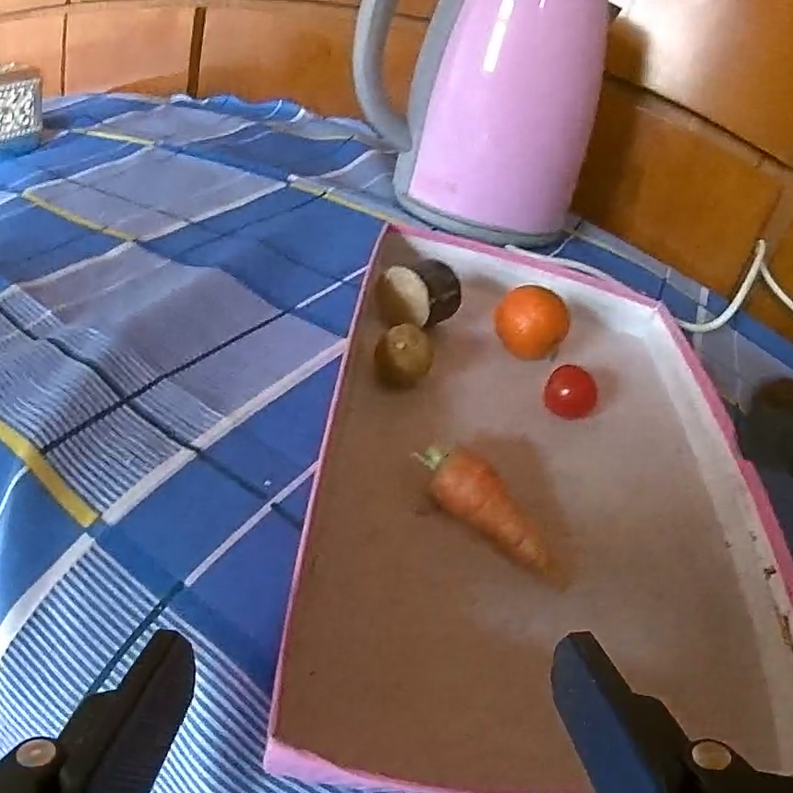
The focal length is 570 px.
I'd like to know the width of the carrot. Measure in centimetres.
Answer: Around 2.0 cm.
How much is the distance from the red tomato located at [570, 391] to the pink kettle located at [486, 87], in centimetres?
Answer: Around 24.5 cm.
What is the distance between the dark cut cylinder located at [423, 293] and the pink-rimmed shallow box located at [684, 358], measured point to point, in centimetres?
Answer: Around 16.2 cm.
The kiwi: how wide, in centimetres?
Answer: Around 2.6 cm.
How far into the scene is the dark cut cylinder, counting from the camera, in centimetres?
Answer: Around 26.4 cm.
